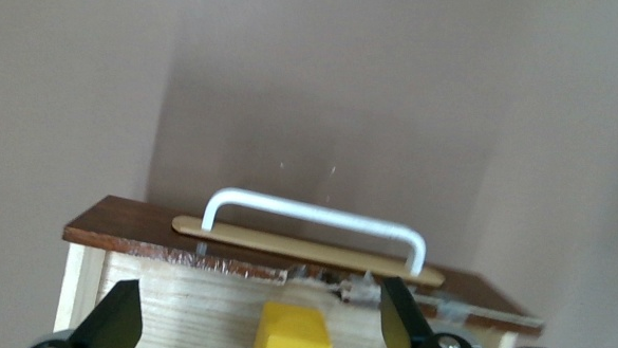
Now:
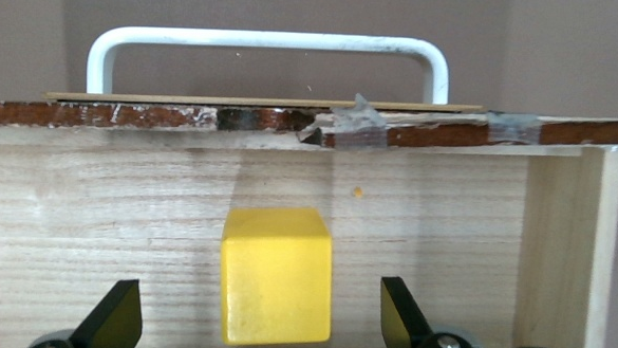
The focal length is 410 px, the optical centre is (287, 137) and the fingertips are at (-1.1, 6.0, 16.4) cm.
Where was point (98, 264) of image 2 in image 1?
[170, 320]
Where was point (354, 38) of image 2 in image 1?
[372, 225]
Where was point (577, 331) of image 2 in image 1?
out of view
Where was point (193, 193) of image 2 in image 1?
[244, 286]
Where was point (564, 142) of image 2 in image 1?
[480, 325]
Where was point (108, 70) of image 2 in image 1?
[215, 213]
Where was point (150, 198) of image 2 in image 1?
[216, 284]
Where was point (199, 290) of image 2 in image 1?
out of view
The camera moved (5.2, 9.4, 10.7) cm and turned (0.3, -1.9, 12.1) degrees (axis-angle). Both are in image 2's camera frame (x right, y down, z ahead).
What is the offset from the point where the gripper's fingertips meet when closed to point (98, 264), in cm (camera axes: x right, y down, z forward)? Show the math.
In image 1: (170, 320)
Lens distortion: small
Corrected for the turn = (170, 320) rotated by (-0.3, 1.9, -12.1) degrees = (225, 340)
Shift in x = 225 − 98 = 127 px
Pixels from centre = 225 − 287 = -62 px
Depth = (focal length × move right − pixels from centre × move ahead) / shift = (410 × 5.2 − (-62) × 10.7) / 127 = (2132 − (-663.4)) / 127 = 2795.4 / 127 = 22.0 cm
Right of the camera = (x − centre x) × depth / focal length = (98 − 287) × 22.0 / 410 = -10.1 cm
Down from the camera = (y − centre y) × depth / focal length = (264 − 137) × 22.0 / 410 = 6.8 cm
Offset = (right, down, depth) − fingertips = (-10.1, 6.8, 22.0) − (-1.1, 6.0, 16.4) = (-9.0, 0.8, 5.6) cm
Between the fingers? no
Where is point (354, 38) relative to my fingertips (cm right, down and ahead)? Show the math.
In image 1: (372, 225)
Lens distortion: small
Corrected for the turn = (372, 225) rotated by (-0.3, 1.9, -12.1) degrees = (403, 207)
Shift in y = 207 − 38 = 169 px
Pixels from centre = 207 − 137 = 70 px
Depth = (focal length × move down − pixels from centre × move ahead) / shift = (410 × 9.4 − 70 × 10.7) / 169 = (3854 − 749) / 169 = 3105 / 169 = 18.4 cm
Right of the camera = (x − centre x) × depth / focal length = (354 − 287) × 18.4 / 410 = 3.0 cm
Down from the camera = (y − centre y) × depth / focal length = (38 − 137) × 18.4 / 410 = -4.4 cm
Offset = (right, down, depth) − fingertips = (3.0, -4.4, 18.4) − (-1.1, 6.0, 16.4) = (4.1, -10.4, 2.0) cm
Between the fingers? no
